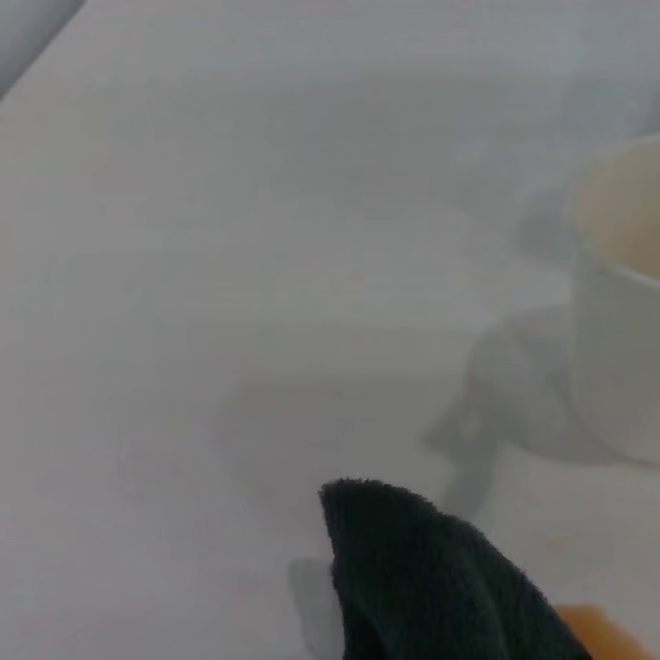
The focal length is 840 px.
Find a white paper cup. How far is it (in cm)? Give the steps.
Location: (642, 205)
Endpoints: (642, 139), (642, 459)
Span in pixels = 459 − 139 = 320 px
Actual span ≈ 9.6 cm
Distance from the camera = focal length × actual span ÷ span in pixels = 840 × 9.6 ÷ 320 = 25.2 cm
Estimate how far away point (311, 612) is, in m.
0.24
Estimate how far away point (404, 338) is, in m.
0.31
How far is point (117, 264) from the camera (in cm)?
36.7
